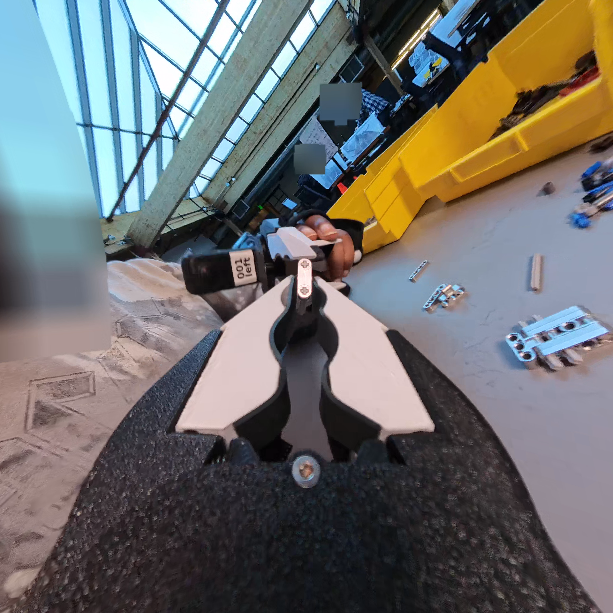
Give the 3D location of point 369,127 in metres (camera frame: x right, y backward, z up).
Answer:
(0.617, -2.516, 1.748)

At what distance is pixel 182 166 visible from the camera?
490.5cm

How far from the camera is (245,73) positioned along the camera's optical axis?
166.55 inches

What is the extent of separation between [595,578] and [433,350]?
0.440ft

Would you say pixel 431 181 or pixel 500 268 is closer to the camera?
pixel 500 268

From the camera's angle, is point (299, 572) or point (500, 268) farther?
point (500, 268)

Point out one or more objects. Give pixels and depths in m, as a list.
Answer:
- short grey two-hole link (305, 277): 0.136 m

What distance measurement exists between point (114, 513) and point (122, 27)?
21.594 ft

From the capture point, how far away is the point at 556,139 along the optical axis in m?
0.25

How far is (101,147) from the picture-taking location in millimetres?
4797

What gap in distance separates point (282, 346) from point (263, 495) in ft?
0.20

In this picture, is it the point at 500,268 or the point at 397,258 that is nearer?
the point at 500,268

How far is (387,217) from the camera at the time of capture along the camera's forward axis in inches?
16.56

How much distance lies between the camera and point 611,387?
115 mm

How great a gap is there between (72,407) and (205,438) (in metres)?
0.27

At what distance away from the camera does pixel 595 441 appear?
0.11 metres

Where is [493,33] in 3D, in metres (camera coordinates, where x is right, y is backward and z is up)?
(1.836, -2.530, 2.684)

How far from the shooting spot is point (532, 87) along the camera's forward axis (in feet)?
1.40
